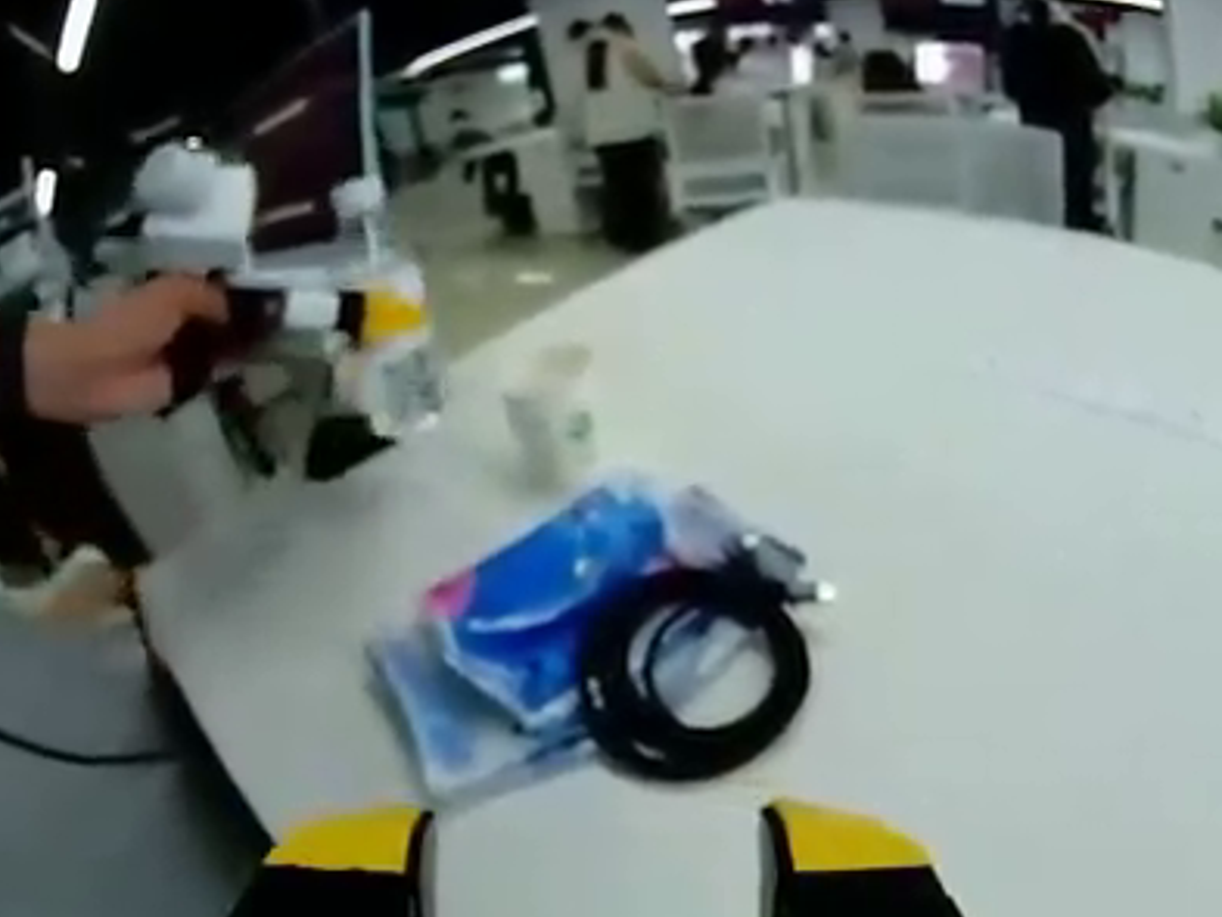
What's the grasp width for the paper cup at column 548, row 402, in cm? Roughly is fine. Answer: 5 centimetres.
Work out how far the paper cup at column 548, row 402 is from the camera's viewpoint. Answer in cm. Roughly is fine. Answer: 40 centimetres.
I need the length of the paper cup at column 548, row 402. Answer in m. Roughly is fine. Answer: 0.10 metres.
